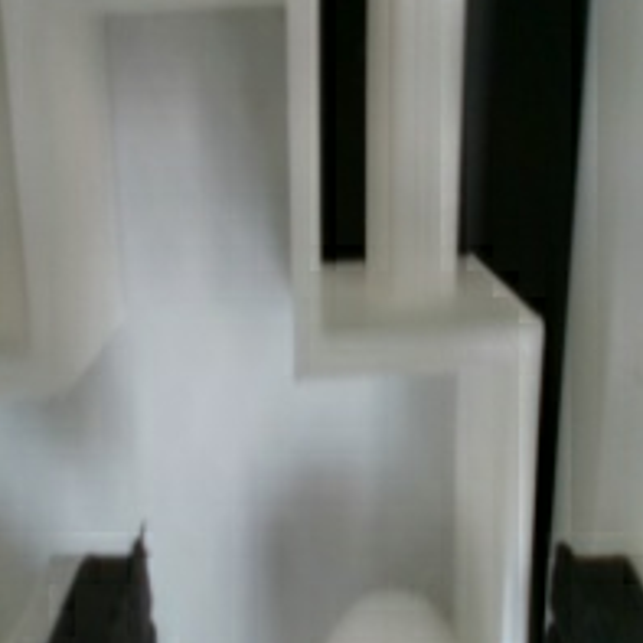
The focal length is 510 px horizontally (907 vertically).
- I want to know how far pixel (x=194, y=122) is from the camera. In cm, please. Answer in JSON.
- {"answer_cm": 9.3}
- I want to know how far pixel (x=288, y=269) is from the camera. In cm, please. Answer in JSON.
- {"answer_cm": 9.8}
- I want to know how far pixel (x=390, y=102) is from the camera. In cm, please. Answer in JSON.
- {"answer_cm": 7.8}
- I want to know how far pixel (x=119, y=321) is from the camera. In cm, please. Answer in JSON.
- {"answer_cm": 9.6}
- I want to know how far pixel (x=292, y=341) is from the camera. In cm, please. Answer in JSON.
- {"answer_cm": 10.0}
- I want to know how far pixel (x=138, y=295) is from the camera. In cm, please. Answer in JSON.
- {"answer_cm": 9.7}
